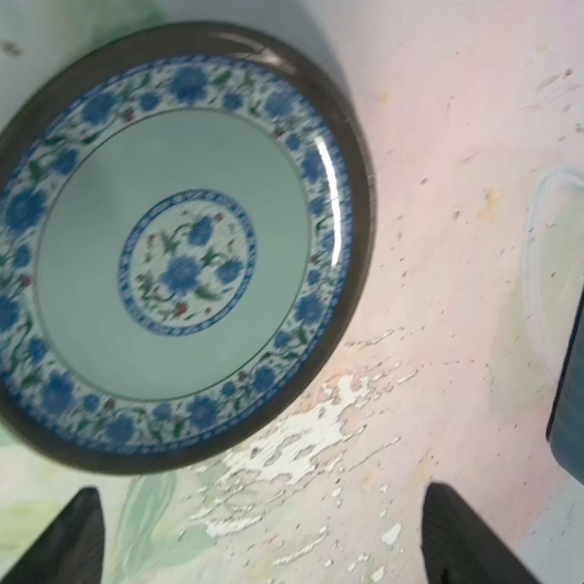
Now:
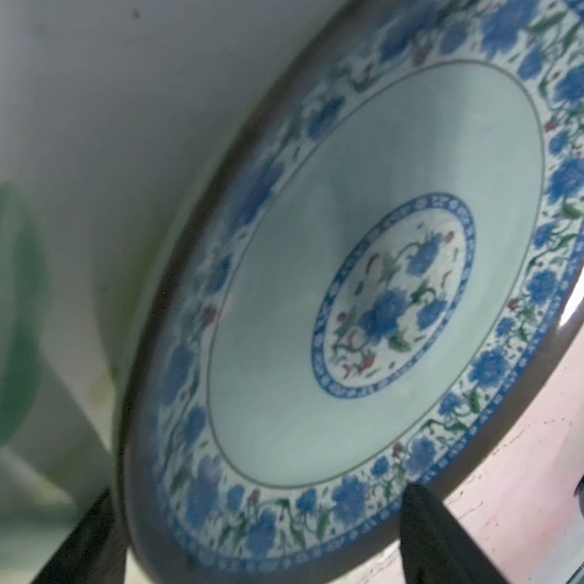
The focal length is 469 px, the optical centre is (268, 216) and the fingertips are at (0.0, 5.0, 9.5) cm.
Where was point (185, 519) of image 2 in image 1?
[40, 406]
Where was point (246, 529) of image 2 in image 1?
[105, 424]
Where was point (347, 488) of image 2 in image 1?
[199, 404]
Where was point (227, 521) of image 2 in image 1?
[85, 416]
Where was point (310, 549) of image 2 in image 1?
[168, 443]
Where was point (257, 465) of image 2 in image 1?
[107, 381]
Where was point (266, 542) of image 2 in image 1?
[125, 435]
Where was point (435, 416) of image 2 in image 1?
[271, 349]
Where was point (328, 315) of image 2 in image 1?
[128, 277]
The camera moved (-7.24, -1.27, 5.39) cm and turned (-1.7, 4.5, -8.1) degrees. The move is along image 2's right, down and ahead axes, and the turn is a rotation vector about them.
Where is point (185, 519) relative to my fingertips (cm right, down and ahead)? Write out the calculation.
In image 1: (40, 406)
Lens distortion: small
With the camera's turn undone = (40, 406) rotated by (1.7, -4.5, 8.1) degrees = (-29, 360)
Shift in x = -29 - 185 = -214 px
Pixels from centre = -29 - 268 = -297 px
Depth = (focal length * move right - pixels from centre * move ahead) / shift = (469 * (-7.24) - (-297) * 5.39) / (-214) = (-3395.56 - (-1600.83)) / (-214) = -1794.73 / (-214) = 8.4 cm
Right of the camera ≈ -1.5 cm
Down from the camera ≈ 5.1 cm
Offset = (right, down, depth) - fingertips = (-1.5, 5.1, 8.4) - (0.0, 5.0, 9.5) = (-1.5, 0.1, -1.1) cm
Is that point where the fingertips would close? yes
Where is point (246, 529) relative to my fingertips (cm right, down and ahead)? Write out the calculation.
In image 1: (105, 424)
Lens distortion: small
With the camera's turn undone = (105, 424) rotated by (1.7, -4.5, 8.1) degrees = (37, 386)
Shift in x = 37 - 246 = -209 px
Pixels from centre = 37 - 268 = -231 px
Depth = (focal length * move right - pixels from centre * move ahead) / shift = (469 * (-7.24) - (-231) * 5.39) / (-209) = (-3395.56 - (-1245.09)) / (-209) = -2150.47 / (-209) = 10.3 cm
Right of the camera ≈ -0.5 cm
Down from the camera ≈ 6.4 cm
Offset = (right, down, depth) - fingertips = (-0.5, 6.4, 10.3) - (0.0, 5.0, 9.5) = (-0.5, 1.4, 0.8) cm
Is that point where the fingertips would close? maybe
